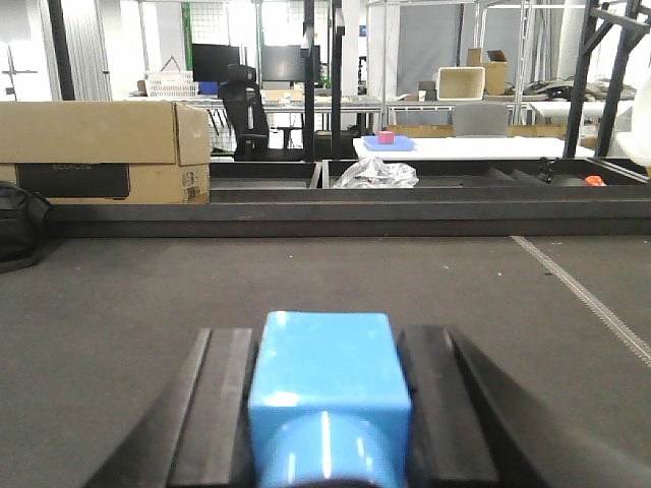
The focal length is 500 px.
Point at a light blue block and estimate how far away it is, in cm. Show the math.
Position in the image: (328, 377)
Edges: (248, 399), (410, 399)
Apparent span = 410 - 248 = 162 px
Actual span: about 2.7 cm
Depth = focal length * actual span / apparent span = 500 * 2.7 / 162 = 8.3 cm
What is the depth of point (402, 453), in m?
0.08
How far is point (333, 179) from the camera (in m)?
1.89
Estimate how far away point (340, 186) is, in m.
1.75
